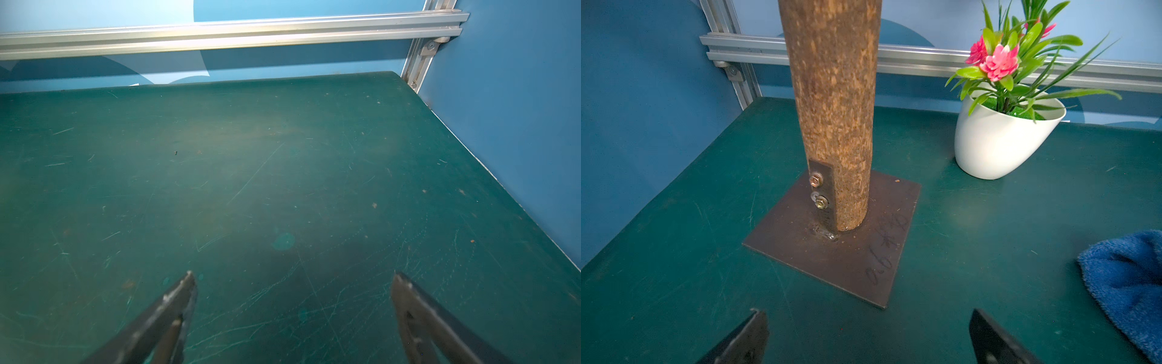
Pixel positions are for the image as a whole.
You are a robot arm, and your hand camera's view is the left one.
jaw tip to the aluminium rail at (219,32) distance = 38 cm
